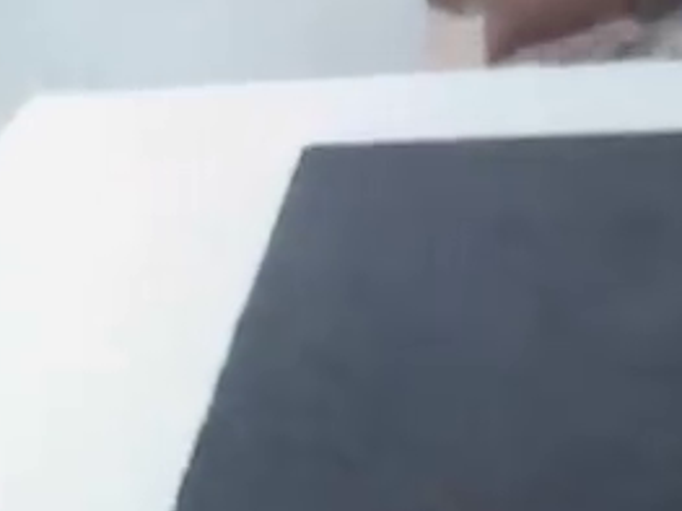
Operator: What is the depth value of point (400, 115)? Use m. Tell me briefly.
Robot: Roughly 1.023m.
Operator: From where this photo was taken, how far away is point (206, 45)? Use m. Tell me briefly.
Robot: 3.264m, roughly.
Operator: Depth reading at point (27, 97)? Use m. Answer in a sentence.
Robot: It's 3.139m away.
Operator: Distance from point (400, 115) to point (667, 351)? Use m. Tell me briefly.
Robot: Around 0.365m.
